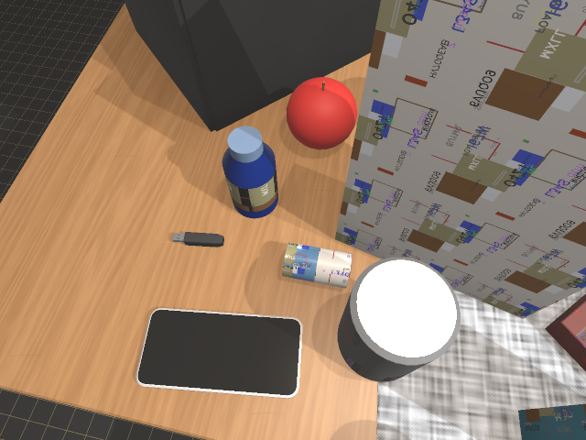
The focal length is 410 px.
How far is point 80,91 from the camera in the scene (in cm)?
51.6

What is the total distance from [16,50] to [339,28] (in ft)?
4.690

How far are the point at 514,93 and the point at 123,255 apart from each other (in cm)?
36.5

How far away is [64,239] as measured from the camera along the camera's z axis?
1.384ft

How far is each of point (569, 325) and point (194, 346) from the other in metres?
0.324

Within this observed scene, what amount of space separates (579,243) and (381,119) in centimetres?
14.9

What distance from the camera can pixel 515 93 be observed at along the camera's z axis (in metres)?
0.194

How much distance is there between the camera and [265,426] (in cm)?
34.1

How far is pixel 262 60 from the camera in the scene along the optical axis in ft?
1.441

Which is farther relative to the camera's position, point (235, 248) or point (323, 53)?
point (323, 53)

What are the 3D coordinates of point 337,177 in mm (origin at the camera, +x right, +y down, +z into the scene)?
(49, -47, 453)

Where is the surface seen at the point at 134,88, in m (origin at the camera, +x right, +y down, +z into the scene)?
(-0.201, -0.166, 0.517)

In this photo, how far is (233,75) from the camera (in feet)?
1.419

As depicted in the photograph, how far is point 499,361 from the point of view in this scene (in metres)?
0.362

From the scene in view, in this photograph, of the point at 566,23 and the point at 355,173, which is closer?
the point at 566,23

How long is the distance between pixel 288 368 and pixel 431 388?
12.4 cm

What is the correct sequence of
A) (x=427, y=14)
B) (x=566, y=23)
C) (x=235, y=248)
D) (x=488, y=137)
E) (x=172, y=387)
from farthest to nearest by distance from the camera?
1. (x=235, y=248)
2. (x=172, y=387)
3. (x=488, y=137)
4. (x=427, y=14)
5. (x=566, y=23)

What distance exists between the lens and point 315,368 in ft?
1.187

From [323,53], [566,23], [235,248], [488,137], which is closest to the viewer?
[566,23]

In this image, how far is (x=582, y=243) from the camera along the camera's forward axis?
0.259 m

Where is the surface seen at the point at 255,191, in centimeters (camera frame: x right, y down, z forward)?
(-3.5, -2.7, 38.3)

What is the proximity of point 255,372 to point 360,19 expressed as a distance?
0.404 m
